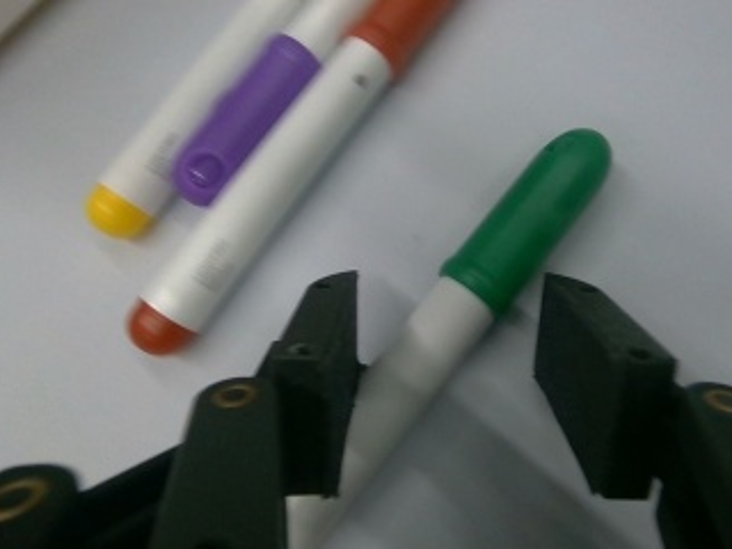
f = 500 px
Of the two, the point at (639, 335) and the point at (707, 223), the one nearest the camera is the point at (639, 335).
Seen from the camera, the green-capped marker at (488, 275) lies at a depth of 105 millimeters.
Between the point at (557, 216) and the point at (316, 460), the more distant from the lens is the point at (557, 216).
